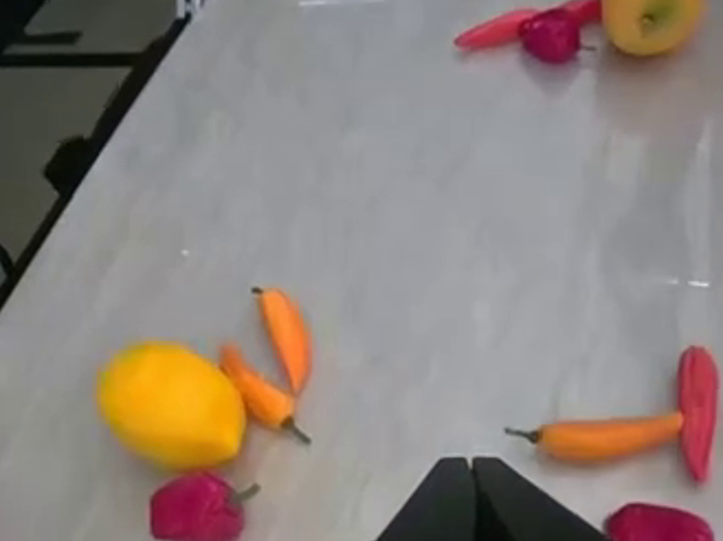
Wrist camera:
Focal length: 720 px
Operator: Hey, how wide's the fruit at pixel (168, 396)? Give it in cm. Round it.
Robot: Maybe 6cm.
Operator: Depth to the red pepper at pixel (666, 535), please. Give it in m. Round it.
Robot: The red pepper at pixel (666, 535) sits about 0.24m away.
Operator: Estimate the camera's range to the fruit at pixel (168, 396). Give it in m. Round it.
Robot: The fruit at pixel (168, 396) sits about 0.27m away.
